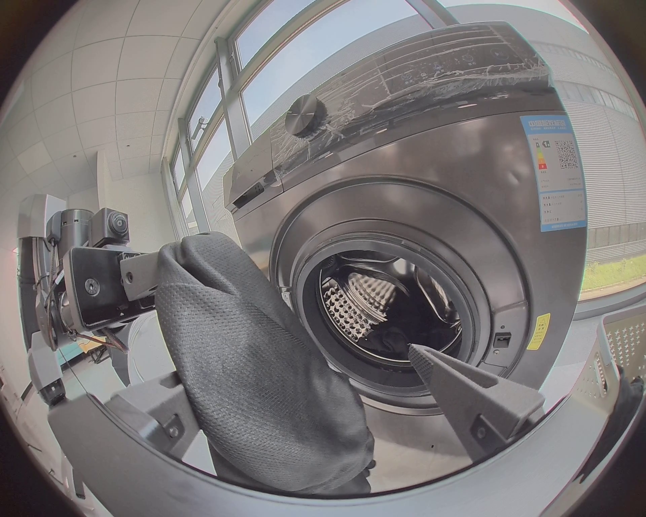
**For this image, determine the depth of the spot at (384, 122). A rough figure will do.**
14 centimetres

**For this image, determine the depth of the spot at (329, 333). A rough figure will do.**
39 centimetres

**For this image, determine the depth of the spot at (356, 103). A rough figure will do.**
15 centimetres

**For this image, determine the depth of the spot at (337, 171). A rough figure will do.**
20 centimetres

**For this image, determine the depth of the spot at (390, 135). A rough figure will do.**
15 centimetres

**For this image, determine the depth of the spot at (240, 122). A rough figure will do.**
110 centimetres

